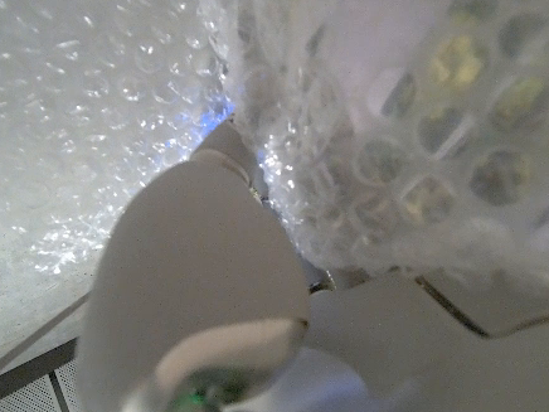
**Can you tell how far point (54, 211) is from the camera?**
It's 79.2 centimetres away.

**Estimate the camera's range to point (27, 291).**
Estimated at 89.8 centimetres.

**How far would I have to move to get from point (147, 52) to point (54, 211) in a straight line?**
My estimate is 47.5 centimetres.

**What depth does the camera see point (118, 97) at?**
I'd estimate 71.3 centimetres.

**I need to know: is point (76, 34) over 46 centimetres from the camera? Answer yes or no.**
yes

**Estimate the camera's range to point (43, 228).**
80.1 centimetres.

